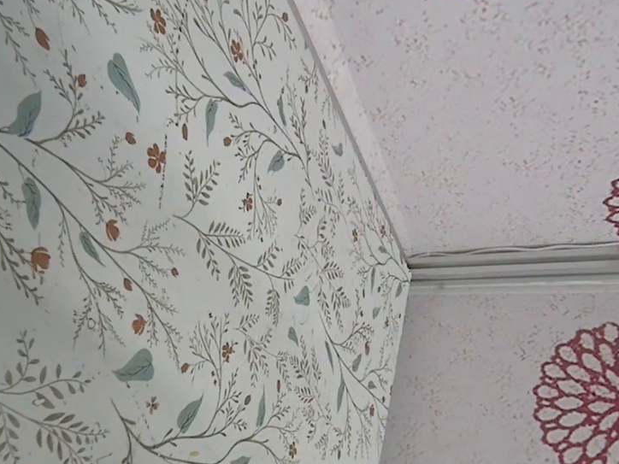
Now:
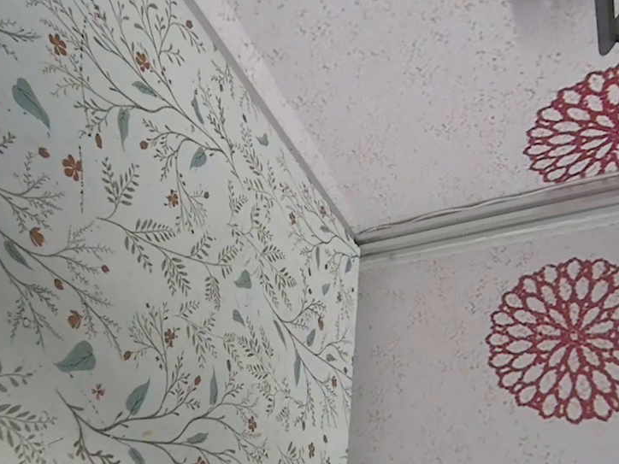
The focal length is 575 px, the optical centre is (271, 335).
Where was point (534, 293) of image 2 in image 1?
[591, 350]
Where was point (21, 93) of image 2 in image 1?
[116, 70]
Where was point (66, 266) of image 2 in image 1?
[137, 265]
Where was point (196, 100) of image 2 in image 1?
[281, 99]
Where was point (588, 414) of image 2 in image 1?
out of view
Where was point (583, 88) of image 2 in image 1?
out of view
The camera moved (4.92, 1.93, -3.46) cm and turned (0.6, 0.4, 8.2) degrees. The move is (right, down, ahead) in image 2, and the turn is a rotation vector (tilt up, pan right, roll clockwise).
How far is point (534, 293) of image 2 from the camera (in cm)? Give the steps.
In image 1: (591, 350)
Lens distortion: small
Corrected for the turn = (591, 350) rotated by (-0.6, -0.4, -8.2) degrees = (585, 311)
Shift in x = 585 - 534 = 51 px
Pixels from centre = 585 - 271 = 314 px
Depth = (focal length · move right - pixels from centre · move ahead) / shift = (575 · 4.92 - 314 · (-3.46)) / 51 = (2829 - (-1086.44)) / 51 = 3915.44 / 51 = 76.8 cm
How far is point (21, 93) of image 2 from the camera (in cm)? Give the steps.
In image 1: (116, 70)
Lens distortion: small, but non-square pixels can throw off triangulation
Estimated depth ≈ 37.3 cm
